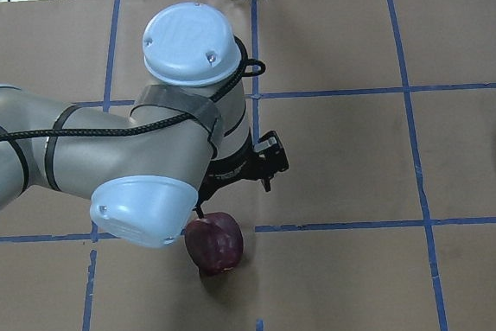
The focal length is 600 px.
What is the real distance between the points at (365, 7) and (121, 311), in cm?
66.3
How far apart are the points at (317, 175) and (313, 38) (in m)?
0.274
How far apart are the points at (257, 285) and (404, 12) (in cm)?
55.7
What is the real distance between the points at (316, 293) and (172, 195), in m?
0.419
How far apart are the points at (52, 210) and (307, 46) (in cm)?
49.9
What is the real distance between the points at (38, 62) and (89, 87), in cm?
11.2
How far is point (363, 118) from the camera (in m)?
0.950
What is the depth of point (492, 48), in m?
0.992
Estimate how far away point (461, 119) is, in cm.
94.3
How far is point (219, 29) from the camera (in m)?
0.475
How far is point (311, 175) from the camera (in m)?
0.914
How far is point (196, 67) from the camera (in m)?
0.468
